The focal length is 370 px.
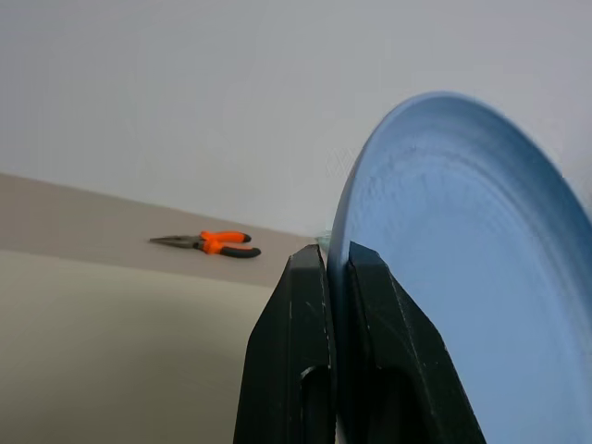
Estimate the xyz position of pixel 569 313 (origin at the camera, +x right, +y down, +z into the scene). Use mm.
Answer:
(145, 48, 192)

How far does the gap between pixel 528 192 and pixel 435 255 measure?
86 millimetres

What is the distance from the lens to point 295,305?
0.068m

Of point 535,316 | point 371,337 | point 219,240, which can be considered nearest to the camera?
point 371,337

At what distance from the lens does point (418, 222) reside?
14.6 centimetres

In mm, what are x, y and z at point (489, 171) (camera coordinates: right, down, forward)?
(98, -26, 183)

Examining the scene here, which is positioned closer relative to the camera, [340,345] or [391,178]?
[340,345]

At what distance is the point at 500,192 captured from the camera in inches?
7.36

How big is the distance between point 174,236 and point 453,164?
1.439ft

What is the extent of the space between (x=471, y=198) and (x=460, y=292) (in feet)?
0.158

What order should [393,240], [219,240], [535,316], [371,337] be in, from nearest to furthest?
[371,337], [393,240], [535,316], [219,240]

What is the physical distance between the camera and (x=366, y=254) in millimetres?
82

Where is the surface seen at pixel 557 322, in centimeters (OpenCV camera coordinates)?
(13.6, 5.2, 18.7)

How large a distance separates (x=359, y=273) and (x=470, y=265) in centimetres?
10.9

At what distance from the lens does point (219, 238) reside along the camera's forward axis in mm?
554

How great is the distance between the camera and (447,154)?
6.60 inches

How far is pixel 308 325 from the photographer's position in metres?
0.064

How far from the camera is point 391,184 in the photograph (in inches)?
5.46

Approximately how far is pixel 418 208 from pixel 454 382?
0.318 feet

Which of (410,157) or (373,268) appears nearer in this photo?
(373,268)

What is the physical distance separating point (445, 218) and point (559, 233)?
0.282 feet

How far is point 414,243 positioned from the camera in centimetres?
14.2

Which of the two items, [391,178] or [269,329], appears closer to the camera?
[269,329]
